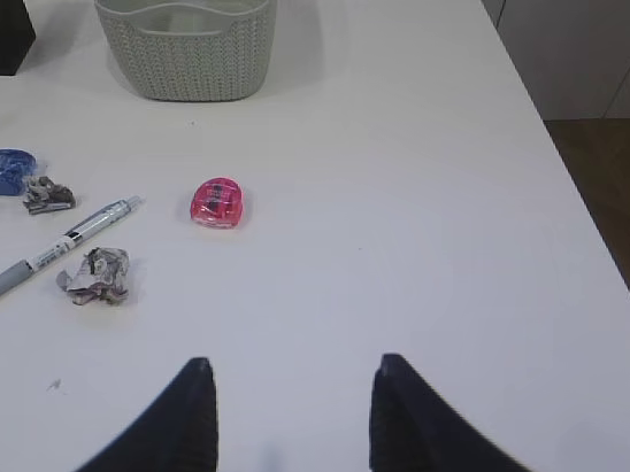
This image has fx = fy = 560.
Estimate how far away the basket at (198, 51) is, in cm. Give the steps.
Real span ~ 13.6 cm
Opposite edges: (112, 51), (269, 51)
Span in pixels = 269 - 112 = 157 px
Depth = focal length * real span / span in pixels = 560 * 13.6 / 157 = 48.5 cm
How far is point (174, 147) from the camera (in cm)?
49.0
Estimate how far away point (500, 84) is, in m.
0.55
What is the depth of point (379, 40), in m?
0.60
